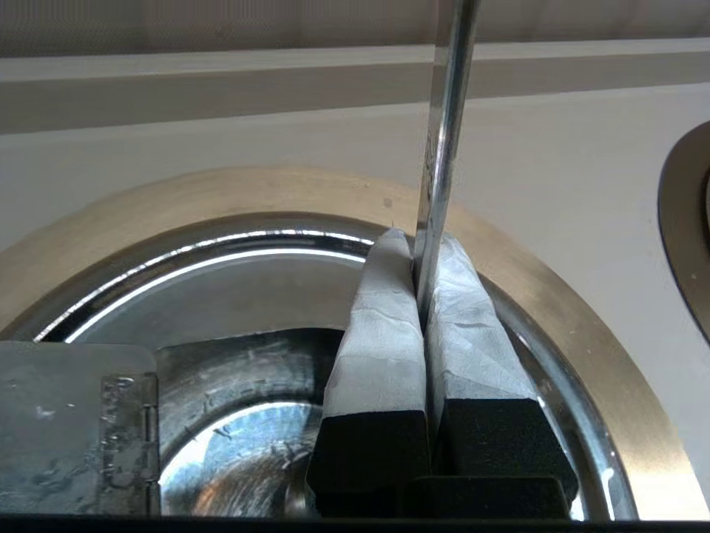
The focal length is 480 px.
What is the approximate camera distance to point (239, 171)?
0.802 ft

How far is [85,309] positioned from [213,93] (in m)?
0.134

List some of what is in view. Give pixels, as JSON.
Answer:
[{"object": "flat hinged-looking plate", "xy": [23, 423]}, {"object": "thin ladle handle", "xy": [441, 140]}]

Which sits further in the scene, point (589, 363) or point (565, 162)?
point (565, 162)

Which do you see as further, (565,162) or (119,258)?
(565,162)

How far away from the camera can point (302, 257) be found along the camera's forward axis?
0.221 m

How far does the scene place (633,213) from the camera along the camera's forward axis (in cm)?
28.1

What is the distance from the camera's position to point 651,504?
18.0 centimetres

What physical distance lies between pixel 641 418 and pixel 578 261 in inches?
3.46

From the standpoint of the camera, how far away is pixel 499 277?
8.96 inches

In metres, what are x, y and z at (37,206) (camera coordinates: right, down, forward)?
(-0.148, -0.028, 0.229)

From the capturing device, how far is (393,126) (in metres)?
0.289

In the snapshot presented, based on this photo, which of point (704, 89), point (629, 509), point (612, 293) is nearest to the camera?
point (629, 509)

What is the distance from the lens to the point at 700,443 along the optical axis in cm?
20.8

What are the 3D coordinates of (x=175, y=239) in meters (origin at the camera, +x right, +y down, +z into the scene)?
(-0.079, -0.012, 0.214)

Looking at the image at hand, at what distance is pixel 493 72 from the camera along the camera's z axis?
0.308 meters

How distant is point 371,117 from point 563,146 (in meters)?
0.126

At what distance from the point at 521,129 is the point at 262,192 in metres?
0.176
